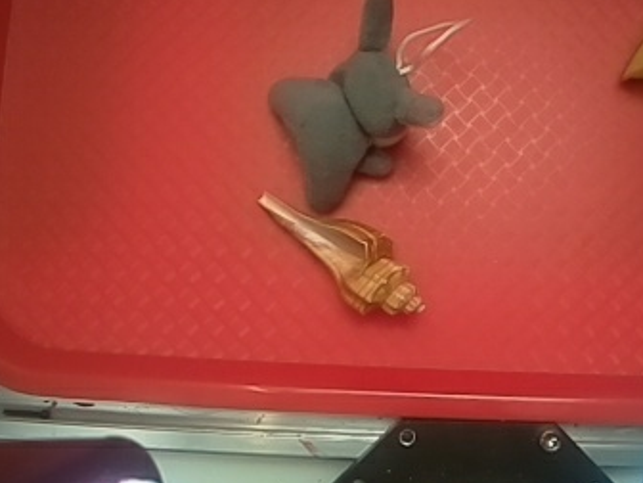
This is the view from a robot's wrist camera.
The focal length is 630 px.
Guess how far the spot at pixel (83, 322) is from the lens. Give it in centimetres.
about 30.7cm
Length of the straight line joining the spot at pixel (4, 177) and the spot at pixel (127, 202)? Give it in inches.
about 2.5in
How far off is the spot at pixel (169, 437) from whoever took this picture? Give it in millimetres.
about 300mm
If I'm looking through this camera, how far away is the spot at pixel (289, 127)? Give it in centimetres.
about 28.6cm
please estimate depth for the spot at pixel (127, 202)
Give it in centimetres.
about 30.9cm
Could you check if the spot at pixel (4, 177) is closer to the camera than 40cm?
yep
